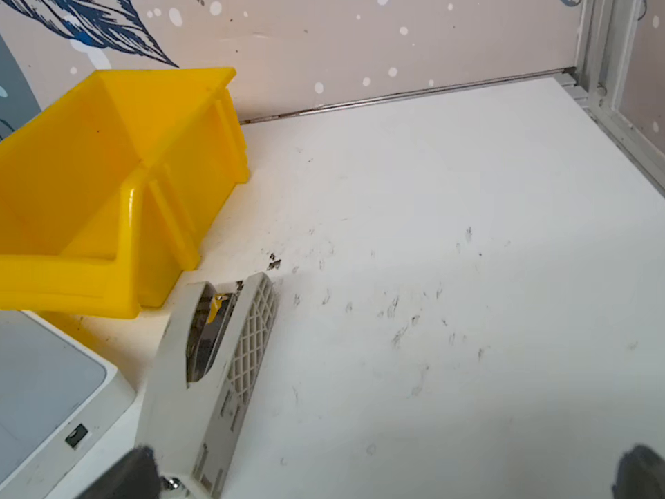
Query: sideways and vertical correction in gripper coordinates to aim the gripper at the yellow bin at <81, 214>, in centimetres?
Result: Left by 23.0 centimetres / down by 7.8 centimetres
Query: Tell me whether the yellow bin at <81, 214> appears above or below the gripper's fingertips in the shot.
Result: Above
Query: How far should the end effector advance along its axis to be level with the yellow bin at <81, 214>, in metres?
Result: 0.251 metres
